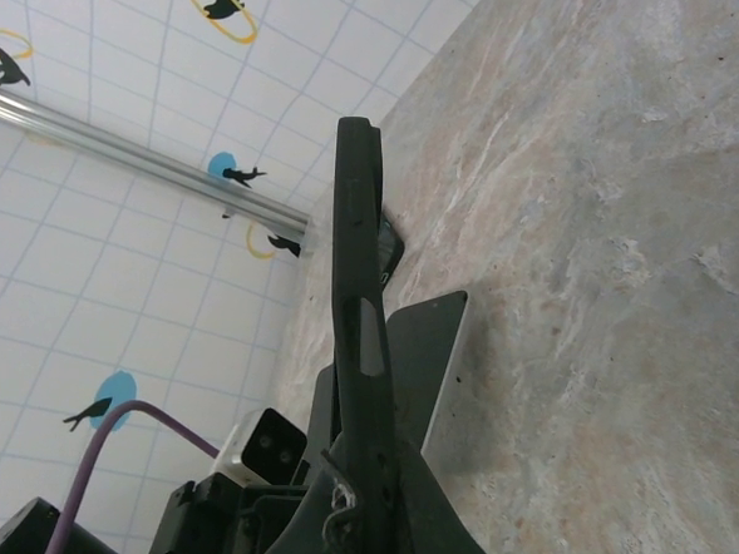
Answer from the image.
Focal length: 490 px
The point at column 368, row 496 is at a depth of 0.075 m.
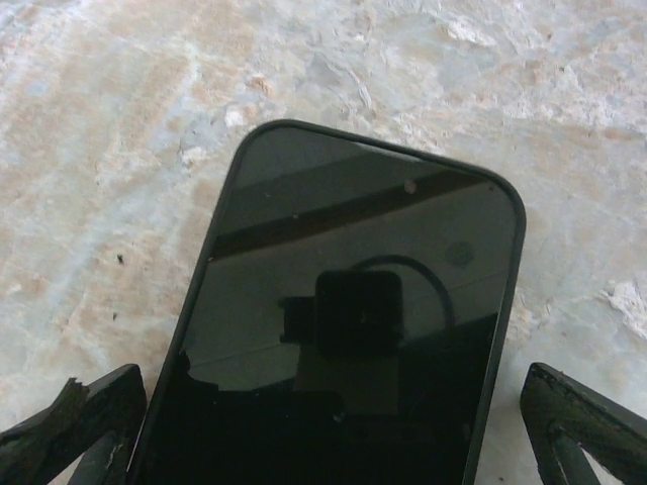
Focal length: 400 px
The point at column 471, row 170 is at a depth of 0.106 m.
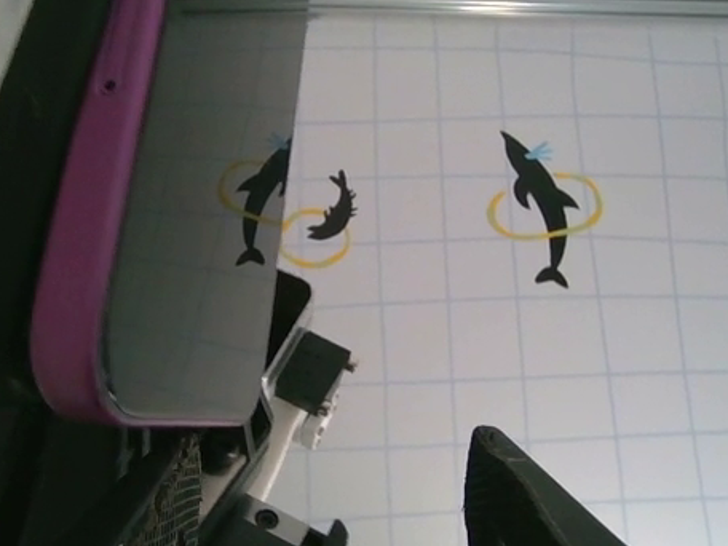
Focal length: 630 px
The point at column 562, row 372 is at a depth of 0.695 m.
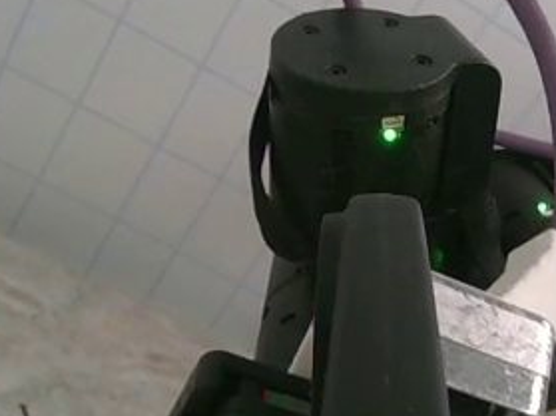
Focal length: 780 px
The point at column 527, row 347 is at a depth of 0.157 m.
